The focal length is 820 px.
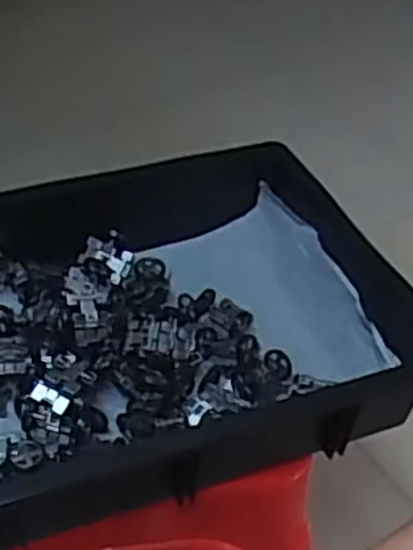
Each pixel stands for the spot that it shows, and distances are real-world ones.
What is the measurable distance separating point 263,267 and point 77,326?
0.684ft

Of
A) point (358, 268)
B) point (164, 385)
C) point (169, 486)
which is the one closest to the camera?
point (169, 486)

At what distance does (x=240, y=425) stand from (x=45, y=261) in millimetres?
284

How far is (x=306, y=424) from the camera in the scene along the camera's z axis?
590mm

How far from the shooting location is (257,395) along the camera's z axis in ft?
2.138

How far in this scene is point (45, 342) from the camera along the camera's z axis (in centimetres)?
66.8

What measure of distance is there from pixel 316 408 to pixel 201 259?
26.4 cm

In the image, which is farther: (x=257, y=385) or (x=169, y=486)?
(x=257, y=385)

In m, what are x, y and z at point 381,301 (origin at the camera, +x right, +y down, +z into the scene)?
(0.143, 0.022, 0.685)

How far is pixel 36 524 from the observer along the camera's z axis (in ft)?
1.743

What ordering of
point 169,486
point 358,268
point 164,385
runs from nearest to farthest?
point 169,486 → point 164,385 → point 358,268

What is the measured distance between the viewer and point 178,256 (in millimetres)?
803

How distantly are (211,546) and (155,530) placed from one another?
0.184 ft

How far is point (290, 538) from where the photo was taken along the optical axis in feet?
2.180

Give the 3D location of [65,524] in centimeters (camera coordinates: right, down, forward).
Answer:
(-9.7, 17.2, 55.2)

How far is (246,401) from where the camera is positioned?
64.8cm

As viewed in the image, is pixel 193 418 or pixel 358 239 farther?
pixel 358 239

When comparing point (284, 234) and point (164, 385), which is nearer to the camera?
point (164, 385)

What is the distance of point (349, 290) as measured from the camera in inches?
28.12

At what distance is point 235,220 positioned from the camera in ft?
2.669

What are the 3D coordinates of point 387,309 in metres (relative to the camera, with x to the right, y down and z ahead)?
(0.146, 0.029, 0.679)

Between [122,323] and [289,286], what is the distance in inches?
6.74

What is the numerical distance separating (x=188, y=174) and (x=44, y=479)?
1.173 ft
